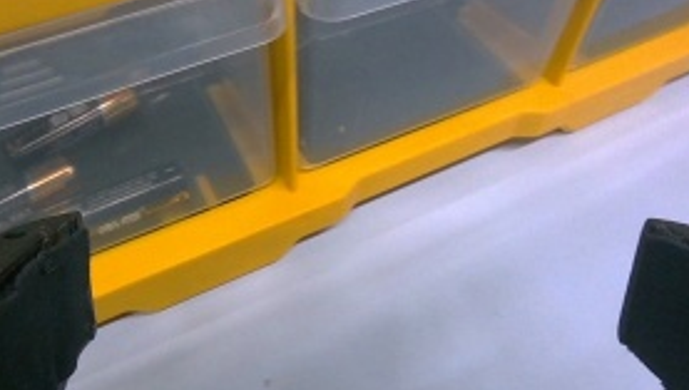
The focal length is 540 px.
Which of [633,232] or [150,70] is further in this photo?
[633,232]

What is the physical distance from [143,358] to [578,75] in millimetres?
202

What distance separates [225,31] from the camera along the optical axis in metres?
0.12

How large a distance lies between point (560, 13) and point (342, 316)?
0.438ft

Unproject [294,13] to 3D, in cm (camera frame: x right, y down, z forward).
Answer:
(-1.3, -4.5, 13.5)

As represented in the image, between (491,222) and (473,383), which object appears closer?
(473,383)

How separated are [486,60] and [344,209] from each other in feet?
0.24

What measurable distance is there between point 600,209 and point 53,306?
20.4cm

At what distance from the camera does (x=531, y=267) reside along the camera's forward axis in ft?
0.66

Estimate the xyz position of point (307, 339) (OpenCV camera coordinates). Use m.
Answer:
(-0.013, 0.048, 0.176)

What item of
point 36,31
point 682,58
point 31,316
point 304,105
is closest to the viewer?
point 31,316

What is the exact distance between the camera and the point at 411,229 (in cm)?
20.8

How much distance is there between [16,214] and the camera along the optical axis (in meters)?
0.14

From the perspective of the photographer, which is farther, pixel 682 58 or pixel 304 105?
pixel 682 58

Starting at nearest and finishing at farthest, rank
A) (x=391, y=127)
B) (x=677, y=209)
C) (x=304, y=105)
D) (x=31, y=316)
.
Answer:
(x=31, y=316) < (x=304, y=105) < (x=391, y=127) < (x=677, y=209)

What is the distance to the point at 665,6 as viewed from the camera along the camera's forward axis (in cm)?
23.7

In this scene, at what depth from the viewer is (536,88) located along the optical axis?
22.7cm

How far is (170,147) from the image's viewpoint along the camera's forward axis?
0.487 ft

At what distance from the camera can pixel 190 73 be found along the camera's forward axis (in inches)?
5.24

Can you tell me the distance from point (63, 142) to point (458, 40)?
4.87 inches

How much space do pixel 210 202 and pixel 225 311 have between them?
0.04 metres

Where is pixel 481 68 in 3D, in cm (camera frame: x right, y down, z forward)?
(4.9, -4.5, 20.0)

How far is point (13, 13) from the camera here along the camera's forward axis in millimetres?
97
